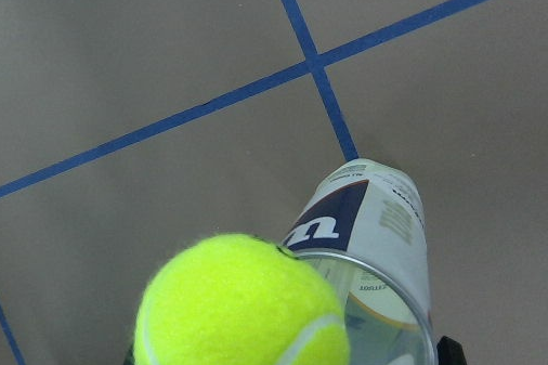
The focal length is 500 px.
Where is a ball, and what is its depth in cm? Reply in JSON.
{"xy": [238, 316], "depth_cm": 13.5}
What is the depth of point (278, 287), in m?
0.141
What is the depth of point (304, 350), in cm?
13.4
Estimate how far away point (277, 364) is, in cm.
13.1
